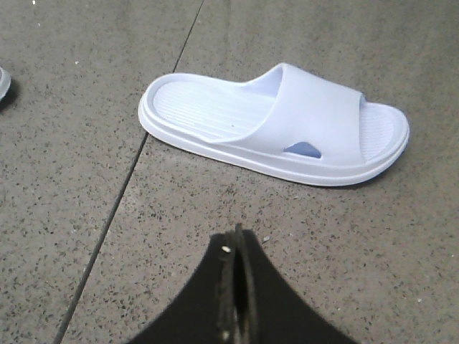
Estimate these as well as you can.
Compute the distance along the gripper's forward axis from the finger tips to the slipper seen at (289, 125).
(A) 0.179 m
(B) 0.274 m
A
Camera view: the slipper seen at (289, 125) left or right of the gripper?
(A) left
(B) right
B
